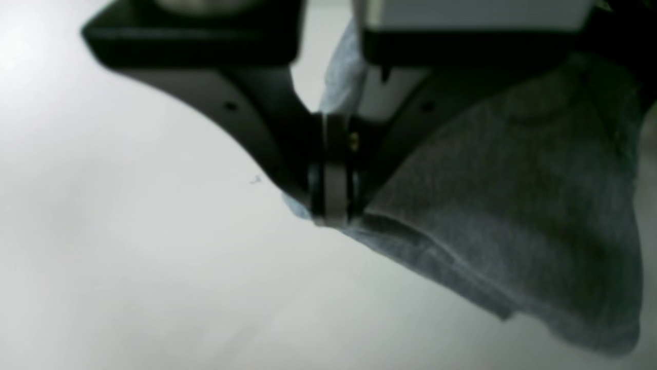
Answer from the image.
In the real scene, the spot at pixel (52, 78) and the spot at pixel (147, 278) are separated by 126 millimeters, point to point.
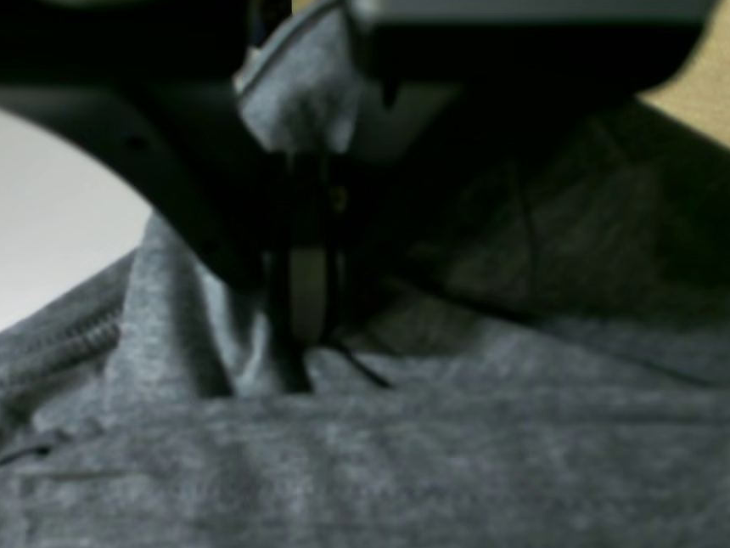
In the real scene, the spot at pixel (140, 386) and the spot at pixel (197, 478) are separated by 28 millimeters, point to point.
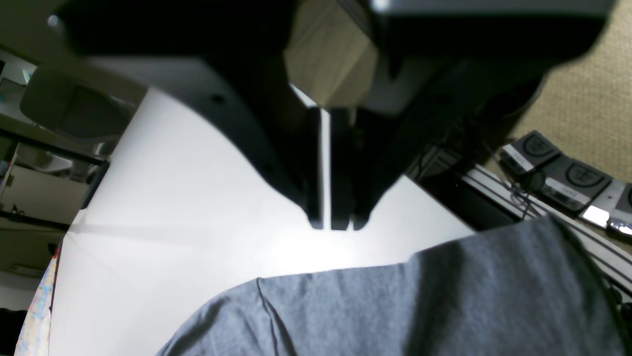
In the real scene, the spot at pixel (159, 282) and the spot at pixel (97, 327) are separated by 207 millimeters, point to point.
